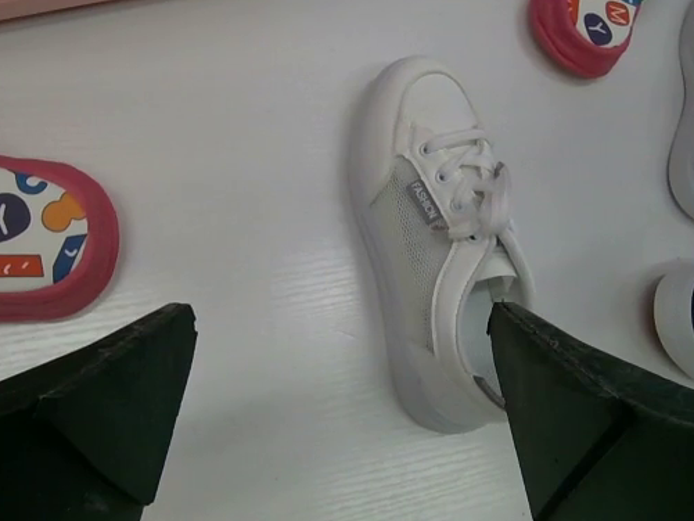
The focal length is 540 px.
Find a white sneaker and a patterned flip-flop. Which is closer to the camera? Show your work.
White sneaker: pixel (431, 187), depth ≈ 31.0 cm
Patterned flip-flop: pixel (15, 233), depth ≈ 26.2 cm
Comparison: 26.2 < 31.0
Closer to the camera: patterned flip-flop
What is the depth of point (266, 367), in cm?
32.0
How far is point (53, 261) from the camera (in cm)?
26.4
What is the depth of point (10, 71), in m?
0.31
